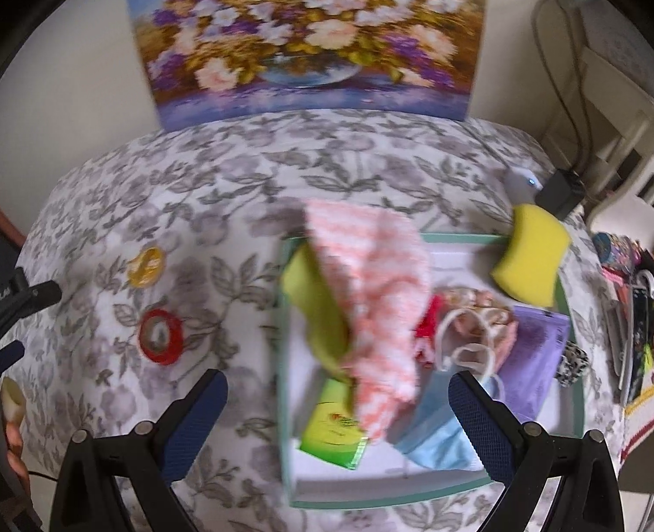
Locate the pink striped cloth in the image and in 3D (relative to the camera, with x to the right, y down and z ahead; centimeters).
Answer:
(374, 300), at (3.5, 2.5, 19.0)

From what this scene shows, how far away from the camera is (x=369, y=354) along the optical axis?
0.169 metres

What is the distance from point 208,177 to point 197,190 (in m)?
0.023

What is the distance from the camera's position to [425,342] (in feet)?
0.637

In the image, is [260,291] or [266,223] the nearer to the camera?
[260,291]

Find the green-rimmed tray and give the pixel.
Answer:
(575, 378)

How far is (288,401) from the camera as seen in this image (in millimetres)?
198

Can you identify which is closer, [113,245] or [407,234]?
[407,234]

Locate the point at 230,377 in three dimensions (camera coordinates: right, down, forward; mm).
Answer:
(-87, 97, 212)

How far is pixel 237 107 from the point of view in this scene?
406 mm

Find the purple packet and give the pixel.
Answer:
(531, 361)

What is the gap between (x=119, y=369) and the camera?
21.4 centimetres

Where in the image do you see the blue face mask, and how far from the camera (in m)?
(439, 435), 0.147 m

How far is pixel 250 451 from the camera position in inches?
7.07

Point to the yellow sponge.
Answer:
[531,252]

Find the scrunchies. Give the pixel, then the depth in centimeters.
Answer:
[479, 309], 19.4 centimeters

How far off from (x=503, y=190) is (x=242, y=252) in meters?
0.351

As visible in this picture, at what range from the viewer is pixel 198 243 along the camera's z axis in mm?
285

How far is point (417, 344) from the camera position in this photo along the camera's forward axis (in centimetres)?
19.4

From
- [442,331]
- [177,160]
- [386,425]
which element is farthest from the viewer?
[177,160]

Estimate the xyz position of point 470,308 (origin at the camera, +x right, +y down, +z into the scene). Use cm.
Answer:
(12.0, 3.3, 19.8)

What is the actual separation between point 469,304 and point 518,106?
0.498 meters

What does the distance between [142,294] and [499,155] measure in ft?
1.774
